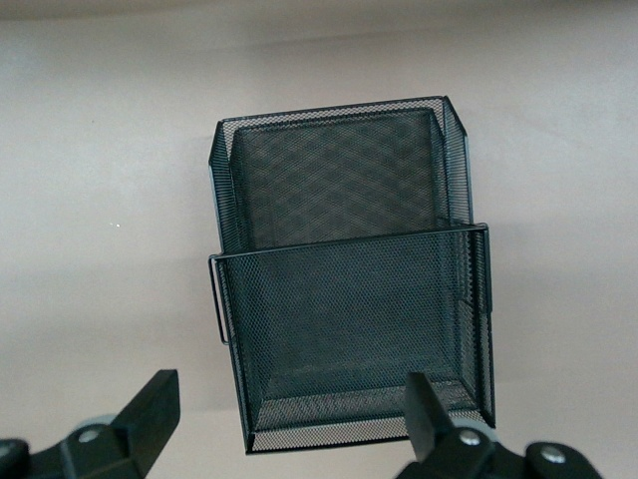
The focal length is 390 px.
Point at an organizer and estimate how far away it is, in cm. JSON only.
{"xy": [351, 269], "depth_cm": 48.5}
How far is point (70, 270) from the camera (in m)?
0.505
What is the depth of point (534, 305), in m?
0.512
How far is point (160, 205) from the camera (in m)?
0.493
